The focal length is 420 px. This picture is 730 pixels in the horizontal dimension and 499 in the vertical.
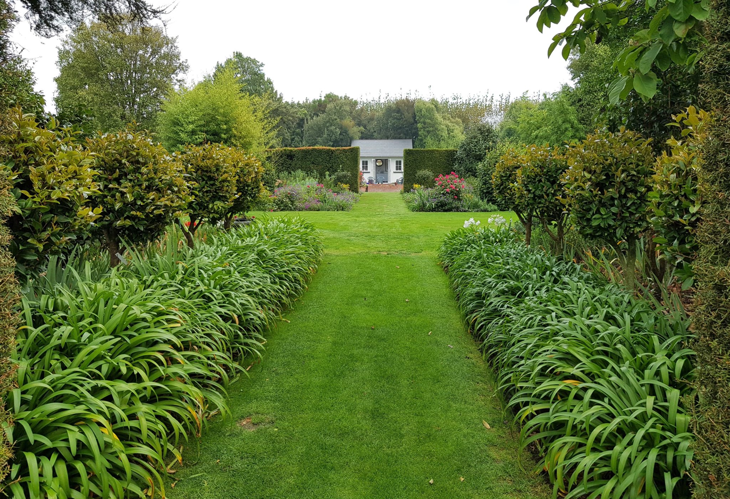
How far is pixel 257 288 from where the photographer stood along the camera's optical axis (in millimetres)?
4488

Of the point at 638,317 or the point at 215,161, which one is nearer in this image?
the point at 638,317

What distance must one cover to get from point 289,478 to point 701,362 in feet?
7.04

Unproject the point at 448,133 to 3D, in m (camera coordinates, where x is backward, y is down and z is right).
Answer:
(-40.31, -11.05, 7.98)

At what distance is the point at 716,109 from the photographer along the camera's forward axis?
5.63 ft

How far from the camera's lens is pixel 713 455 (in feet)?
5.24

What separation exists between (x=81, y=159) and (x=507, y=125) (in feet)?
90.2

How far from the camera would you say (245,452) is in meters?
2.70

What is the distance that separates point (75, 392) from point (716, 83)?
321 cm

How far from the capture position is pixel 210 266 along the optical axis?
4.61 metres

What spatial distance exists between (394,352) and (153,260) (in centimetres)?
269

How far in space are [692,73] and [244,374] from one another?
500 centimetres

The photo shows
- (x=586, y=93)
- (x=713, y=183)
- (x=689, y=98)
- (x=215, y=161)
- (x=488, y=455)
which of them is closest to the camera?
(x=713, y=183)

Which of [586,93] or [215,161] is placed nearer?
[215,161]

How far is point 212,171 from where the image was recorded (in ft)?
21.1

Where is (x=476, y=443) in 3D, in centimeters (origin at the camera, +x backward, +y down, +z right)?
(-284, 130, 75)

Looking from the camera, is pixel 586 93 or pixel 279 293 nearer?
pixel 279 293

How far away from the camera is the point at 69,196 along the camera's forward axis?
3021 mm

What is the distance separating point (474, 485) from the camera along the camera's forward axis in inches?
95.8

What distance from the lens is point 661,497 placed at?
189 centimetres

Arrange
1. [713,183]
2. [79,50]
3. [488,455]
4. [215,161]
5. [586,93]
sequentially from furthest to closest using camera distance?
[79,50]
[586,93]
[215,161]
[488,455]
[713,183]

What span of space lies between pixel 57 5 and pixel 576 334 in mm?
8053

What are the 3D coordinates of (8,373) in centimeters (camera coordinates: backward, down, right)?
(-168, 49, -141)
